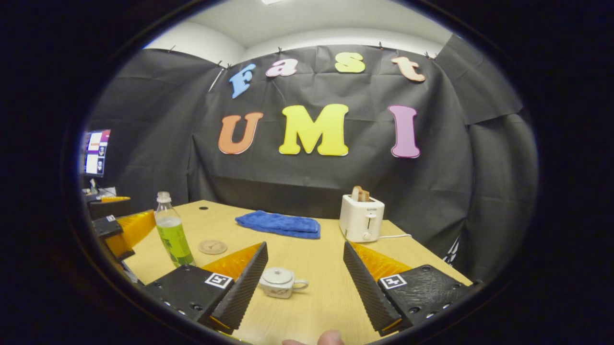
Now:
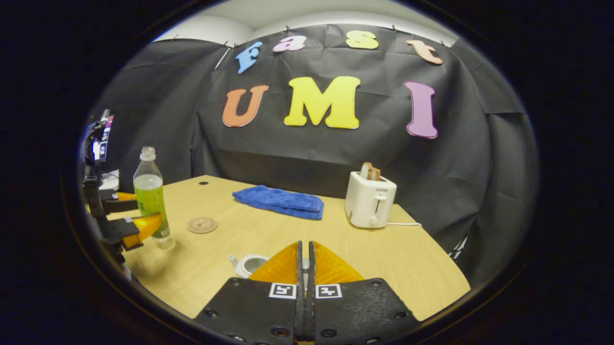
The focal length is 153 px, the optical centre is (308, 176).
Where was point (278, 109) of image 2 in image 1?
[273, 137]
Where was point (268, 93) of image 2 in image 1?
[263, 120]
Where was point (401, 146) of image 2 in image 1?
[387, 168]
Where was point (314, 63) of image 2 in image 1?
[305, 90]
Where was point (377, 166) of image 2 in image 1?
[366, 189]
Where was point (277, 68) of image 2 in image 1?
[270, 94]
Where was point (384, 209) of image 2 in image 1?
[375, 225]
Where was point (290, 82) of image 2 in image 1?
[284, 111]
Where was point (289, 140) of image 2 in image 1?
[285, 167]
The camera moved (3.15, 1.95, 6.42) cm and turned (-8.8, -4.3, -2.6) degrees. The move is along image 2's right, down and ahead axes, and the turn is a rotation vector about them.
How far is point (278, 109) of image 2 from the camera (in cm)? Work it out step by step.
Same point in image 1: (273, 137)
Lens distortion: too large to triangulate
Depth by eye ≈ 69.7 cm
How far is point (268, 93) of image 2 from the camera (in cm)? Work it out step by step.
Same point in image 1: (263, 120)
Lens distortion: too large to triangulate
Depth by eye ≈ 69.8 cm
